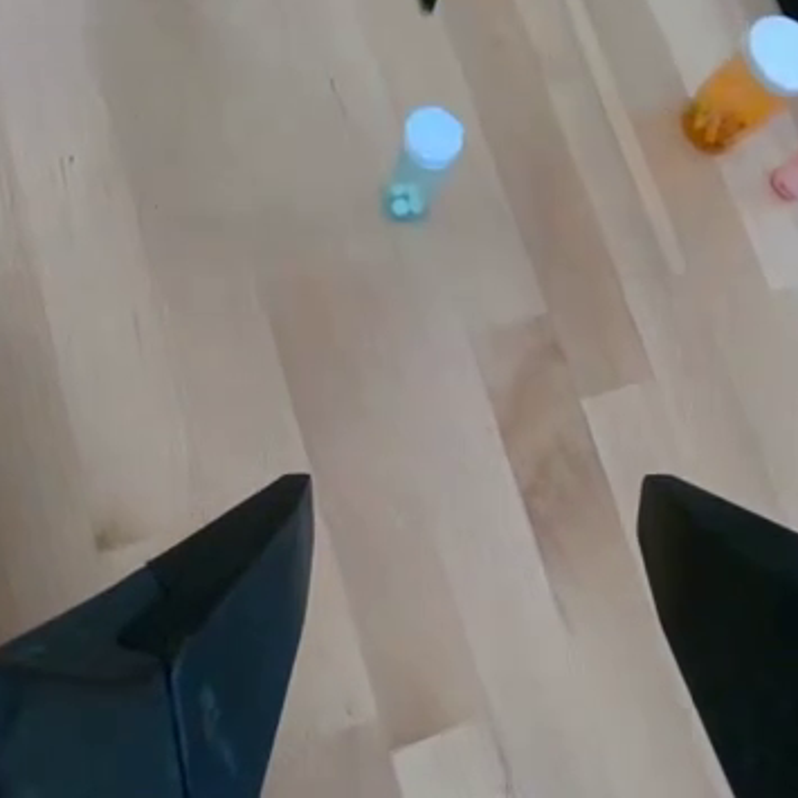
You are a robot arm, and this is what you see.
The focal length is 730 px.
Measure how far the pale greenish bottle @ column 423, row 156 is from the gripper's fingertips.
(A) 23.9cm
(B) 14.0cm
(A)
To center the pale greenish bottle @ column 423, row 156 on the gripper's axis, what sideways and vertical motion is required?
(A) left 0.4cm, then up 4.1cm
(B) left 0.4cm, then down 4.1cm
(A)
